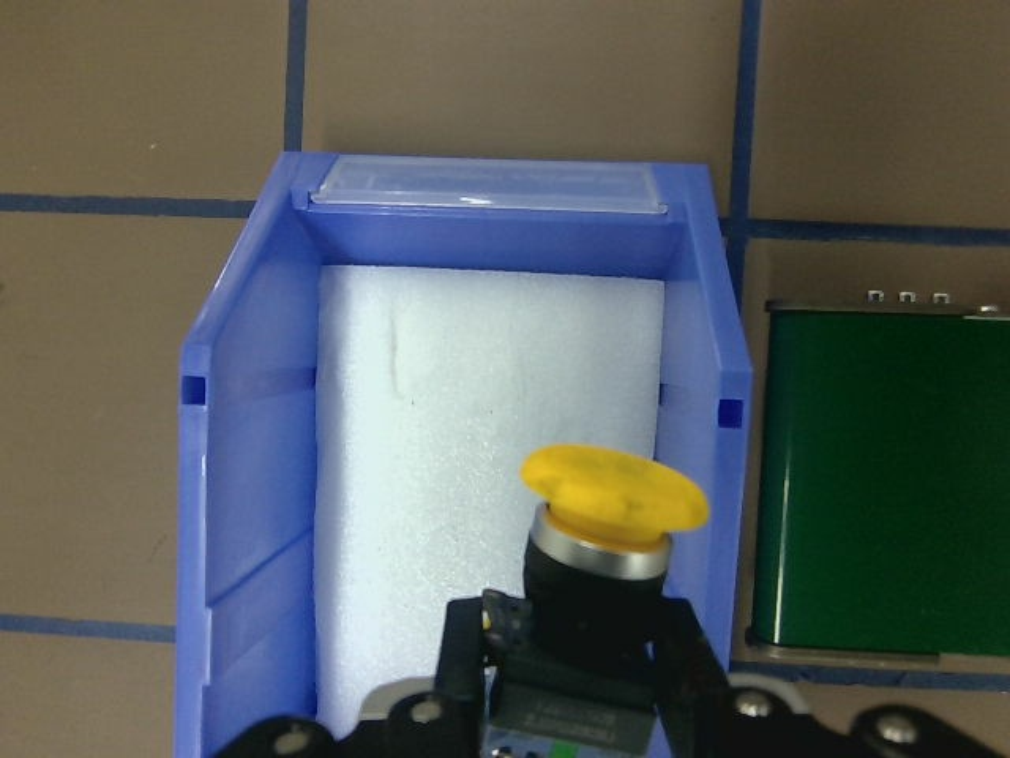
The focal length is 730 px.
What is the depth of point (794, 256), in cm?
38.6
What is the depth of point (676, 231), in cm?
32.7
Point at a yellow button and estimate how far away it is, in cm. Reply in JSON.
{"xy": [611, 498], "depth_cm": 14.1}
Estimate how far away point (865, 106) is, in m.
0.381
